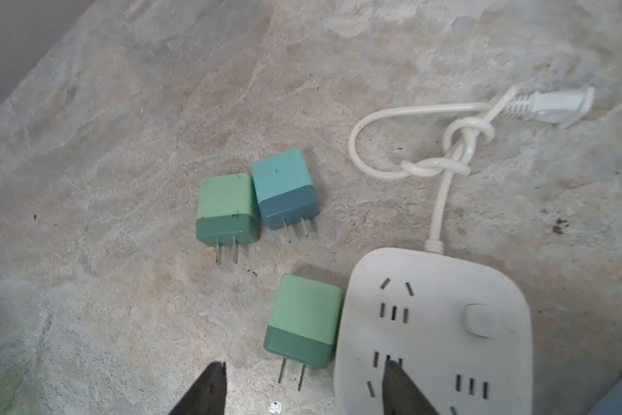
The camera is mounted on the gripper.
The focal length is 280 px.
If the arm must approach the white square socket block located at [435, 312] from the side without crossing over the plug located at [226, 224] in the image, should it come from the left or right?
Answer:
right
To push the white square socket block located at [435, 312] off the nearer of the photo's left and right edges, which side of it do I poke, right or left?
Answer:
left
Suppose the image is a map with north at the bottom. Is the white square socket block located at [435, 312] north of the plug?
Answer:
yes
